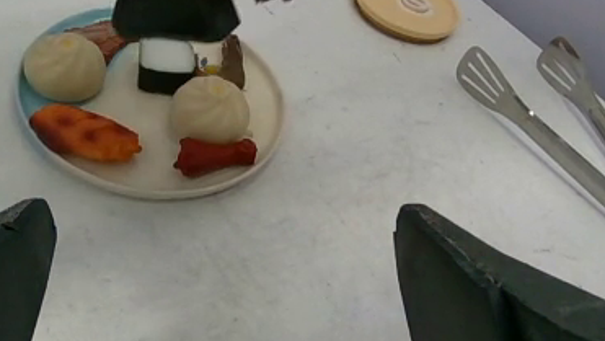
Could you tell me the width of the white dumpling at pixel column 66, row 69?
5.8 cm
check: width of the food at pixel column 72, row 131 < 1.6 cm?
no
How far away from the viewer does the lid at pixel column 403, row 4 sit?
68.1 cm
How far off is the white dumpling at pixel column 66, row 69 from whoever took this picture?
45.7 cm
